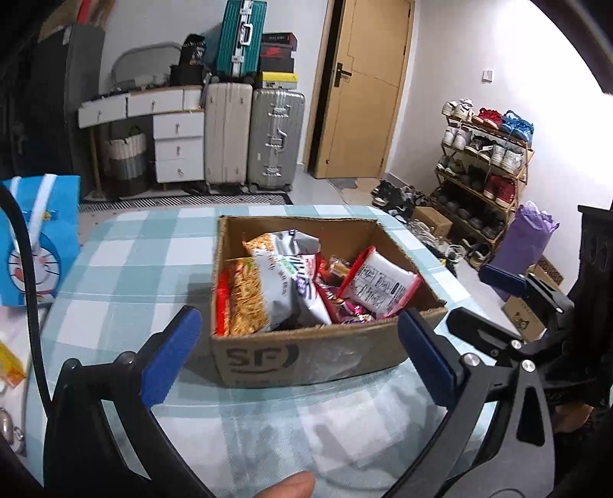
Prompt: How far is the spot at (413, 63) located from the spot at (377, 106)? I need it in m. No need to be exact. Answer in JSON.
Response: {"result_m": 0.9}

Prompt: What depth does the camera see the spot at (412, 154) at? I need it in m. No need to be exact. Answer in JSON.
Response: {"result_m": 2.5}

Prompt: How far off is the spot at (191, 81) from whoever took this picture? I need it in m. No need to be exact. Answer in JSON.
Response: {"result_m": 1.4}

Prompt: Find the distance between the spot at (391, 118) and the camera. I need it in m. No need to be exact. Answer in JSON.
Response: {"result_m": 2.5}

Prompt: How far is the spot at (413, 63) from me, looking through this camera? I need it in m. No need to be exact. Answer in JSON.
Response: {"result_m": 2.1}

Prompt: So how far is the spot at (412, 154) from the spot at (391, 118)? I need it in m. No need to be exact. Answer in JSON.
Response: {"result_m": 0.5}

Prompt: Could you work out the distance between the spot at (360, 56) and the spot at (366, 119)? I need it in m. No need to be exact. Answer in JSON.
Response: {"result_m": 0.8}

